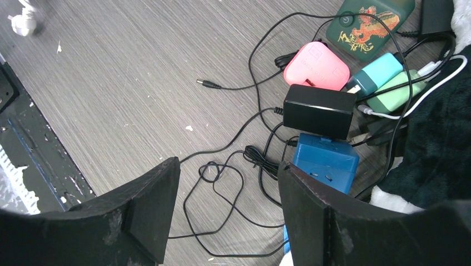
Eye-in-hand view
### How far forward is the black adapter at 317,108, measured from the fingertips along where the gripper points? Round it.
Something like 4 inches.

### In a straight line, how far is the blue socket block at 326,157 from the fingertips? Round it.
Around 5 inches to the blue socket block at 326,157.

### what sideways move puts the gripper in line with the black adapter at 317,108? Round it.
It comes to 4 inches to the right.

